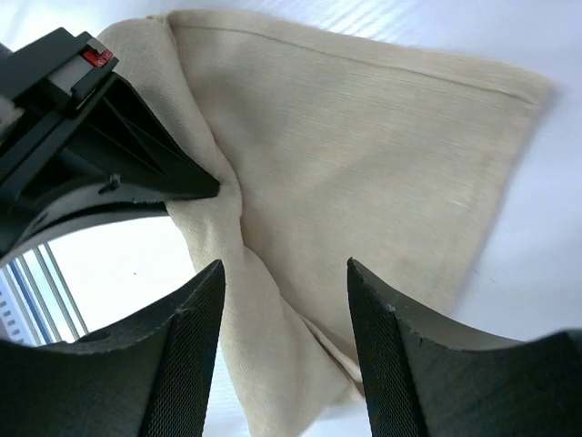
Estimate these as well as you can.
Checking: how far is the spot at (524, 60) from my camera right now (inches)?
around 5.7 in

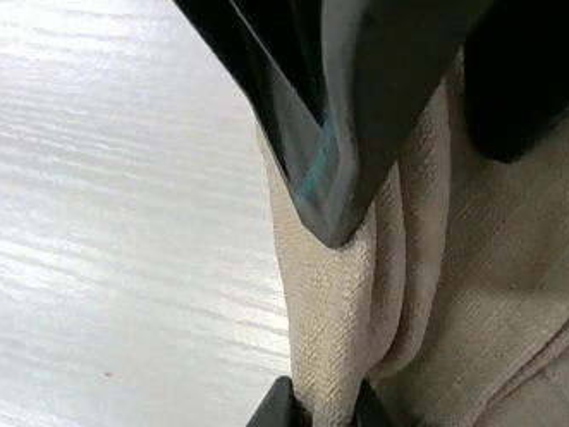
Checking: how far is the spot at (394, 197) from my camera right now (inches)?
around 4.6 in

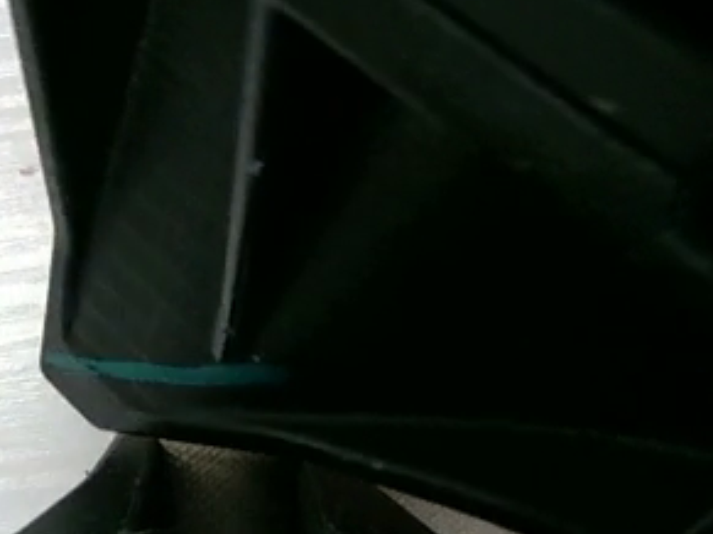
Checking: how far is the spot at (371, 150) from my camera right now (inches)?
around 2.8 in

